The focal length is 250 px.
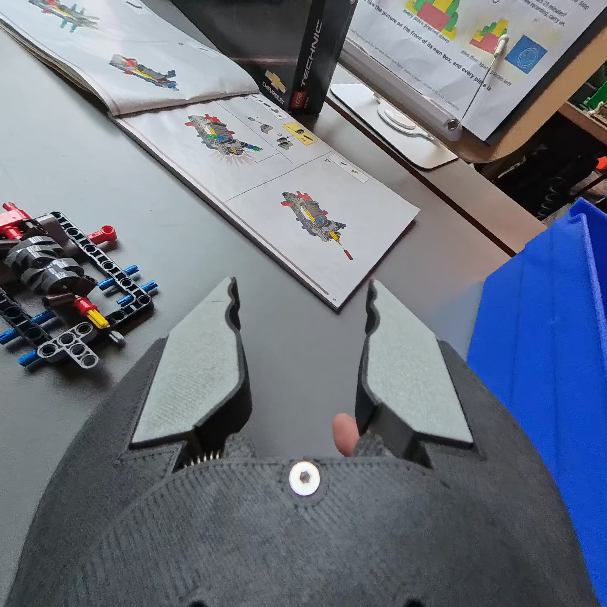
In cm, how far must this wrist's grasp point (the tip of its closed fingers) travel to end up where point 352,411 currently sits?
9.4

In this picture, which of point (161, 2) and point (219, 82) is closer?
point (219, 82)

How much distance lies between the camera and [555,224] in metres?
0.232

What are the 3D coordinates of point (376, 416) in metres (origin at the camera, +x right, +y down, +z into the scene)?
(0.020, 0.031, 0.069)

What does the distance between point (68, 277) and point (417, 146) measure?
1.609 feet

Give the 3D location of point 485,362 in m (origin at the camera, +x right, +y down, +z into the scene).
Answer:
(0.140, 0.045, 0.196)

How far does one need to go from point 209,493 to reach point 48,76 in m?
0.376

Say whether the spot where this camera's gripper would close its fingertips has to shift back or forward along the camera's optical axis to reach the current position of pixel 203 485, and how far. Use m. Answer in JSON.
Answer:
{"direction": "back", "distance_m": 0.104}

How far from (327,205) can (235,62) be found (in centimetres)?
28.5

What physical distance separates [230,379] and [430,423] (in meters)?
0.055

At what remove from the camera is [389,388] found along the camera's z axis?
73 millimetres

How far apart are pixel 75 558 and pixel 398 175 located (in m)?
0.419

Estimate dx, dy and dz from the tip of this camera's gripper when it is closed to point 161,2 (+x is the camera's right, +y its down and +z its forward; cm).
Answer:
(-21.4, -44.0, 23.1)

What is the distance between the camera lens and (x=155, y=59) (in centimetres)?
29.4

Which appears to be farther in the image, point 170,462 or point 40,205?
point 40,205

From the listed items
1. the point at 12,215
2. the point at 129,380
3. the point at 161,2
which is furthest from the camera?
the point at 161,2

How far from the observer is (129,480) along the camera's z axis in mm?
53

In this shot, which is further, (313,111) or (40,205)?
(313,111)

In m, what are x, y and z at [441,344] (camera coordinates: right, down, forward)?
(0.048, 0.014, 0.089)

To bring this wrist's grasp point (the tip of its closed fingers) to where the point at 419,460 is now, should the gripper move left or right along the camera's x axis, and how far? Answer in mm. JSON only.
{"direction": "right", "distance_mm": 28}

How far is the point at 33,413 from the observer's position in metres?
0.121

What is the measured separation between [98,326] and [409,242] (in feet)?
0.934

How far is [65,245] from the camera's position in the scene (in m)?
0.154

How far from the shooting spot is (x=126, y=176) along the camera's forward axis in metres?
0.207

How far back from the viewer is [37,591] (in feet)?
0.131

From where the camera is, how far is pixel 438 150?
1.440 feet

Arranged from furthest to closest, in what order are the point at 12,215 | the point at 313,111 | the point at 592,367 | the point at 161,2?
the point at 161,2, the point at 313,111, the point at 12,215, the point at 592,367
